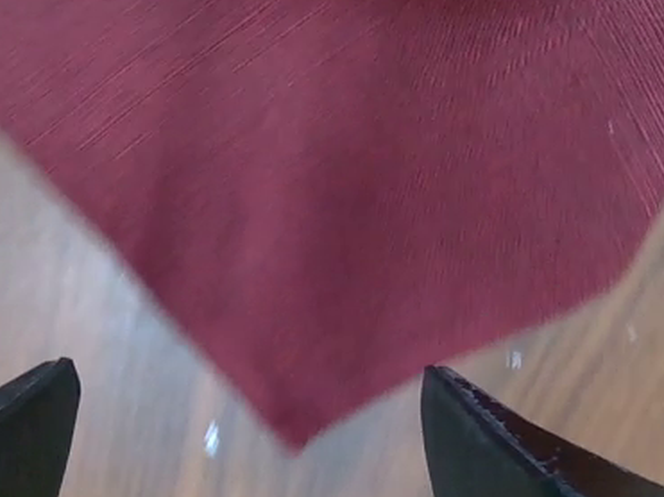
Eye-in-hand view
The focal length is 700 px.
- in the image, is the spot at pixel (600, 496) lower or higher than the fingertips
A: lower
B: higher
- A: lower
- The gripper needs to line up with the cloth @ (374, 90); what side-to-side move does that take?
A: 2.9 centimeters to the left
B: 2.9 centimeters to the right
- B: 2.9 centimeters to the right
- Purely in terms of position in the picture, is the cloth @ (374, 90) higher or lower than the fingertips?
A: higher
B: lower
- A: higher
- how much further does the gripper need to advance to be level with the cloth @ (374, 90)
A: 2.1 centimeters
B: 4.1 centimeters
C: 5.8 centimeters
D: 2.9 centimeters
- C: 5.8 centimeters
